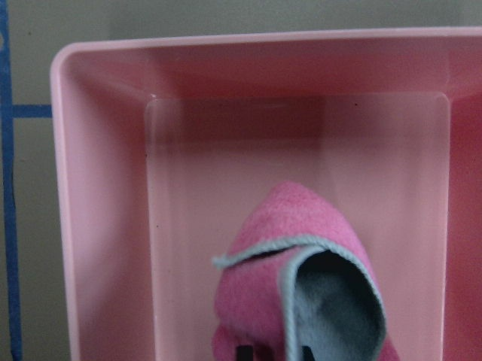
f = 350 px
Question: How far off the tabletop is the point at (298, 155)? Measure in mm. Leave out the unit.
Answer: 0

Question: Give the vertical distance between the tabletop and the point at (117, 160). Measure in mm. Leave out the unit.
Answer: 49

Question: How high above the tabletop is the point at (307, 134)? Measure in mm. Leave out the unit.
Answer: 0

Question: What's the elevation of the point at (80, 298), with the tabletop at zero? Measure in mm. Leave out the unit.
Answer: 97

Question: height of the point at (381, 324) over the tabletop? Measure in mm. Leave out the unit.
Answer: 100

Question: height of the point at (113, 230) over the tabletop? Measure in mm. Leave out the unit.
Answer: 58

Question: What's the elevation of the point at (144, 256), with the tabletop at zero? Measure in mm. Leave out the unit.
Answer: 18

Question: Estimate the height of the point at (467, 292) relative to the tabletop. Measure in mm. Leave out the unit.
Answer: 24

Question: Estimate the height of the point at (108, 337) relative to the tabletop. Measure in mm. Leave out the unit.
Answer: 72

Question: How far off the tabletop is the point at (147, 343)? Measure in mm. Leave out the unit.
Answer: 18

